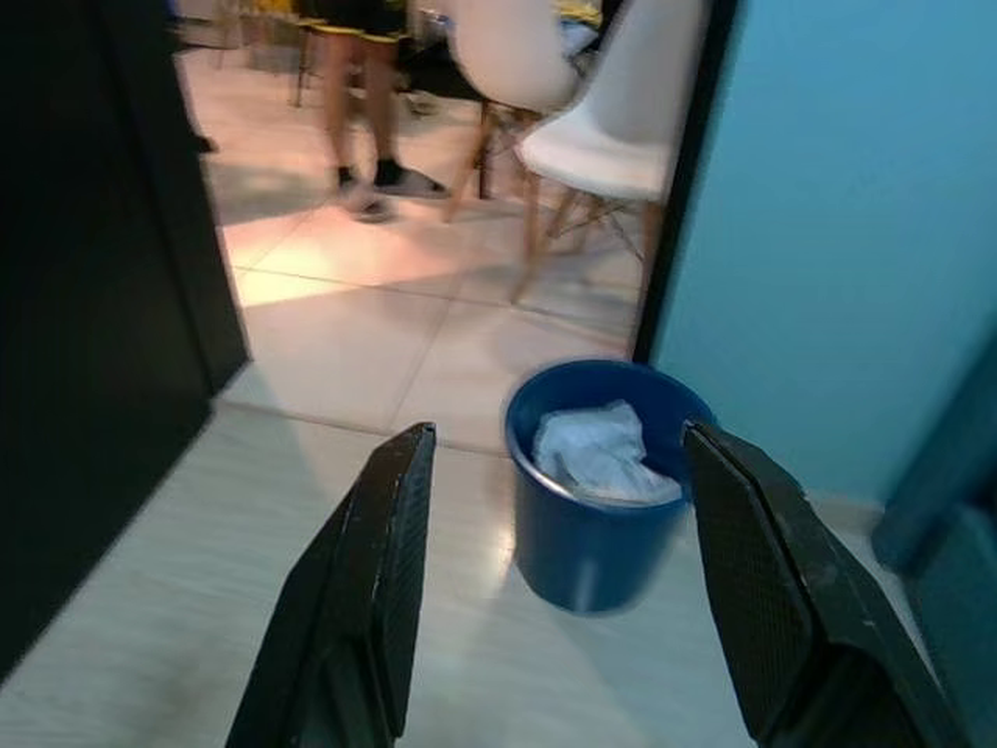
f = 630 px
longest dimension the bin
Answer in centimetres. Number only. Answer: 35.7
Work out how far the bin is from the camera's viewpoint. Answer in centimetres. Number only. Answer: 79.3
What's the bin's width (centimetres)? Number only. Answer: 20.8
